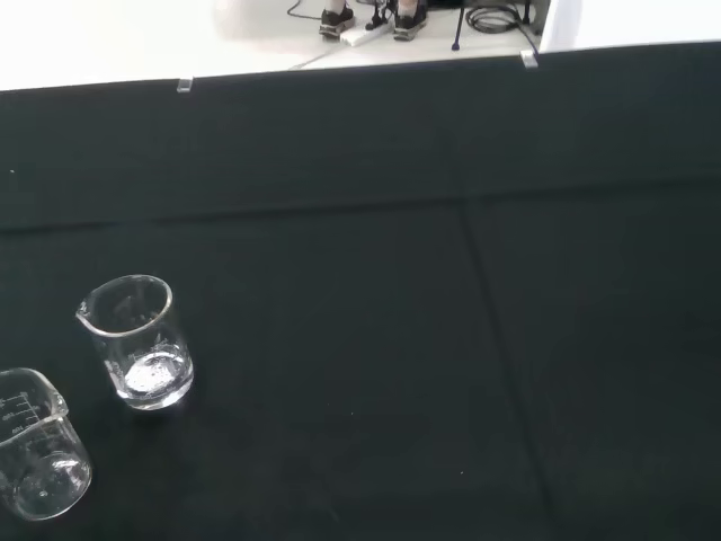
the point at x=45, y=253 or the point at x=108, y=85 in front: The point at x=45, y=253
the point at x=68, y=497 depth from viewpoint: 50.9cm
the point at x=454, y=504 distance from viewpoint: 50.5cm
depth at the point at x=539, y=98: 92.5cm
